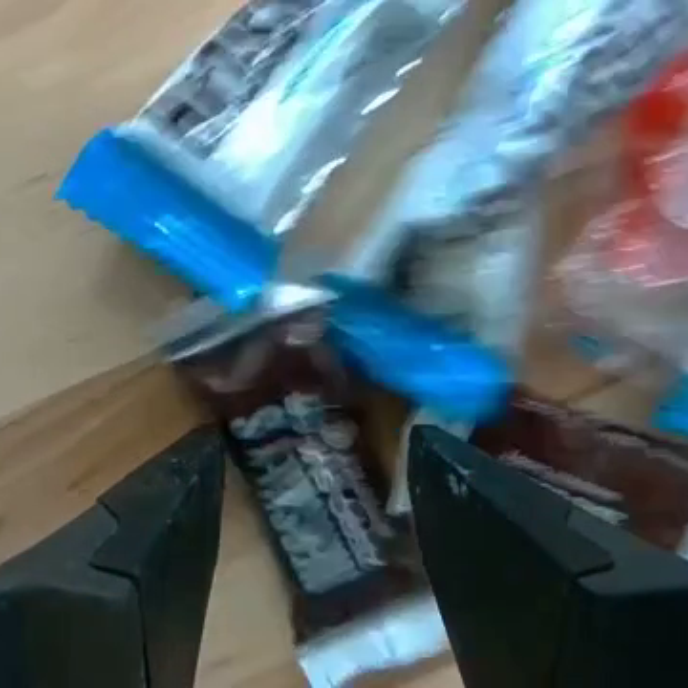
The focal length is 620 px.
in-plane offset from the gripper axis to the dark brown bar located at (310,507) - left 0.3 cm, then down 0.6 cm
